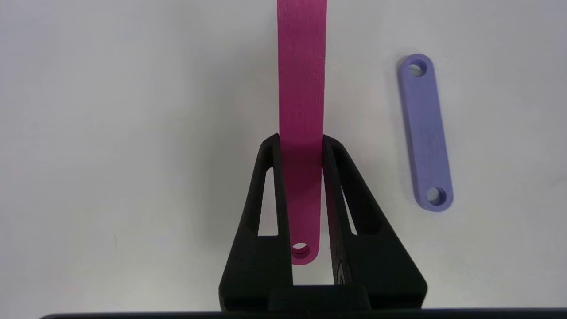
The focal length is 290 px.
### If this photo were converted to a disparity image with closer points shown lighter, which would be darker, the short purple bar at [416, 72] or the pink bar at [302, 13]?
the short purple bar

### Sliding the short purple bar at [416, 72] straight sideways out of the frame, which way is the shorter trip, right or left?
right

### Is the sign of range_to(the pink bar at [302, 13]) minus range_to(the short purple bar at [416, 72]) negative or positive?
negative

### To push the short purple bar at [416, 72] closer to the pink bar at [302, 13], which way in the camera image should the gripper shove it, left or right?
left

